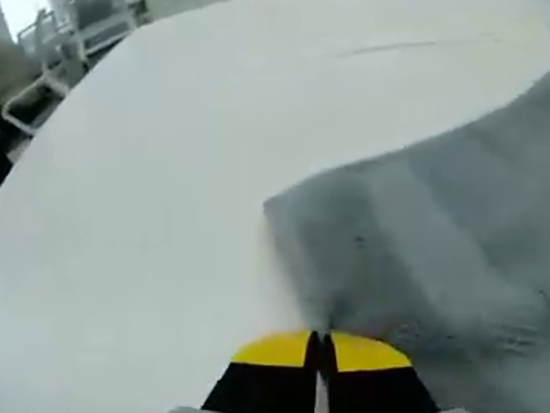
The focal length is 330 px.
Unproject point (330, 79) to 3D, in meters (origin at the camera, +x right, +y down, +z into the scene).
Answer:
(0.055, -0.131, 0.316)

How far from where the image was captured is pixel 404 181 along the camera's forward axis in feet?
0.604

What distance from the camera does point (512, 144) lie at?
0.594ft

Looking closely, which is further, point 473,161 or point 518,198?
point 473,161

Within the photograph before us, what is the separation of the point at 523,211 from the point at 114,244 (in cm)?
26.4

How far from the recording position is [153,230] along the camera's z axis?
21.7cm

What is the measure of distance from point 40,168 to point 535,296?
1.632 feet

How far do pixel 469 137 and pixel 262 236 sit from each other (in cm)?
15.8

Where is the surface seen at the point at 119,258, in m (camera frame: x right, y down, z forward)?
(-0.108, 0.035, 0.207)

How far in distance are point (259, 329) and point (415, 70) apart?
0.969ft

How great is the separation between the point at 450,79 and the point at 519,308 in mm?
252

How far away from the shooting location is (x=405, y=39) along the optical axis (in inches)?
14.61

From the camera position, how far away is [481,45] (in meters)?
0.331

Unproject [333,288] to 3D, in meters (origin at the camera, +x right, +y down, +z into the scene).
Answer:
(0.026, 0.037, 0.144)

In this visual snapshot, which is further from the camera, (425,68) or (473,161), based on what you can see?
(425,68)

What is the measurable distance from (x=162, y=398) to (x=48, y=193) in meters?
0.273

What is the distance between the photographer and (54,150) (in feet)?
1.230

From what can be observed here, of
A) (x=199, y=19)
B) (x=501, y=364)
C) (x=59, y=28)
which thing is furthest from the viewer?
(x=59, y=28)

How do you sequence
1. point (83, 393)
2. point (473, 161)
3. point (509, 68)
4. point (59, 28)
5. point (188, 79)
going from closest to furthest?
point (83, 393) → point (473, 161) → point (509, 68) → point (188, 79) → point (59, 28)

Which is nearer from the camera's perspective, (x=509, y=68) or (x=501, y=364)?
(x=501, y=364)

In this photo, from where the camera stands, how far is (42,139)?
0.427m

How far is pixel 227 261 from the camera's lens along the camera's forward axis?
0.185m

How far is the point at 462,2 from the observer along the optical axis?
50.8 cm
